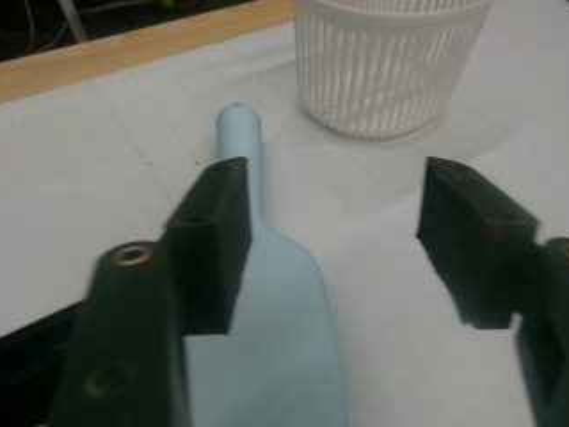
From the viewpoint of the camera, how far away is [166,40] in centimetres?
38.5

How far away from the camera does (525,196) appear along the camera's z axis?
0.248 m

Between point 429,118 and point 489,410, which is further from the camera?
point 429,118

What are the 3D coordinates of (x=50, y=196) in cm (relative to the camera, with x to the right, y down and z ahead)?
(-14.2, -1.0, 24.8)

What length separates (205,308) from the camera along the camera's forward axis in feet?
0.258

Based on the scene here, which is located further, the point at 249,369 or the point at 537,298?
the point at 249,369

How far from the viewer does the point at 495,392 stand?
0.172m

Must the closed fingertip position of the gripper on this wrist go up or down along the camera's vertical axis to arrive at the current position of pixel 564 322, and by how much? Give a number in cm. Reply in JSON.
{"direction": "down", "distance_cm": 2.2}

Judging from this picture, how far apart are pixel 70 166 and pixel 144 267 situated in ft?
0.751

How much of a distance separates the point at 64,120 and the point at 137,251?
0.265 m

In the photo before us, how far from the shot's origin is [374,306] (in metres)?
0.200

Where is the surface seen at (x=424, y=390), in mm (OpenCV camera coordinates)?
(65, 82, 174)

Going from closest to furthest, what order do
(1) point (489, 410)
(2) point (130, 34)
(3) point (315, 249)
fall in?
(1) point (489, 410) → (3) point (315, 249) → (2) point (130, 34)

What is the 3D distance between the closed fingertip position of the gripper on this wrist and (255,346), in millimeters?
73

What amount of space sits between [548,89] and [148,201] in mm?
349

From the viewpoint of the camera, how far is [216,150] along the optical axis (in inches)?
10.83

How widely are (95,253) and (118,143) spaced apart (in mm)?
91

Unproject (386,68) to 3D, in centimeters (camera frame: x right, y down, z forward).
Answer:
(6.3, -8.9, 23.2)

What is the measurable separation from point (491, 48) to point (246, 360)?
38.8cm

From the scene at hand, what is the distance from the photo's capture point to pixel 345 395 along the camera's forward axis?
138 mm

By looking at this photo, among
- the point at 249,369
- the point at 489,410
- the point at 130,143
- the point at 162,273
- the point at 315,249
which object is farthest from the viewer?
the point at 130,143

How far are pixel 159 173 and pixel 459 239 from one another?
0.712 feet

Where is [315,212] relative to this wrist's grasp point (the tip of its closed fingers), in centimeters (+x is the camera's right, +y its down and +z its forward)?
(0.6, 0.4, 13.3)

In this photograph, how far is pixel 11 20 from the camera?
1361 millimetres

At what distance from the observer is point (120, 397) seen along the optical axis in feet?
0.156

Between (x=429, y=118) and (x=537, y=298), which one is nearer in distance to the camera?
(x=537, y=298)

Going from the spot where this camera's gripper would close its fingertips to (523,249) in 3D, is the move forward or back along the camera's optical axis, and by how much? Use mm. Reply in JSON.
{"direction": "back", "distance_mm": 35}
